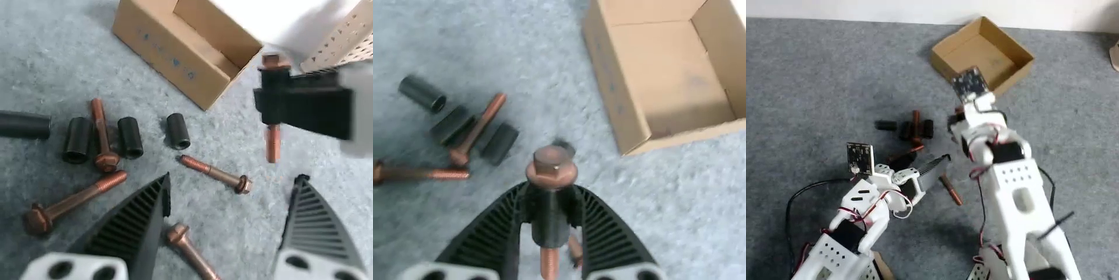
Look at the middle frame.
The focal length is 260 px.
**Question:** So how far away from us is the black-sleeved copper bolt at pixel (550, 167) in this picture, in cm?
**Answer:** 9.5 centimetres from the camera.

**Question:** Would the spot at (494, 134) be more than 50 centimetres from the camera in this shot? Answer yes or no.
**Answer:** no

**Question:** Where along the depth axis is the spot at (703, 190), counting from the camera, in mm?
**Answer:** That's 261 millimetres.

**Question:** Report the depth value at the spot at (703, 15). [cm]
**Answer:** Somewhere near 31.4 centimetres.

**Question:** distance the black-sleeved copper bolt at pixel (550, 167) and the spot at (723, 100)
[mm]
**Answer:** Close to 282 millimetres.

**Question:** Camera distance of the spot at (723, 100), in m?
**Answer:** Looks like 0.301 metres.

